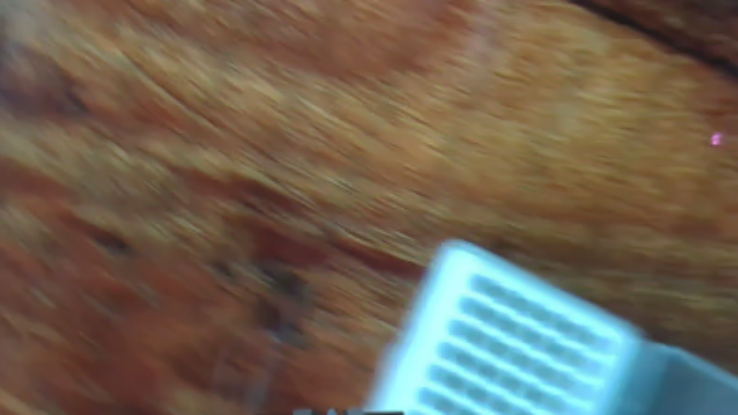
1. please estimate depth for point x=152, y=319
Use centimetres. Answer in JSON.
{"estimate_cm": 41.0}
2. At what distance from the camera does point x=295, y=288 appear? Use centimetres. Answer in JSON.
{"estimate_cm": 41.1}
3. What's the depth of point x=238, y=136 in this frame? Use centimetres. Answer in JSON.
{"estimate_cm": 41.4}
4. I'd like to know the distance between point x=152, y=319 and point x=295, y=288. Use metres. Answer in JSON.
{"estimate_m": 0.072}
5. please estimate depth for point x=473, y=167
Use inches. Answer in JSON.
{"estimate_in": 16.3}
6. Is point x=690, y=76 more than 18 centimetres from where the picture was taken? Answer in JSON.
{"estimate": true}
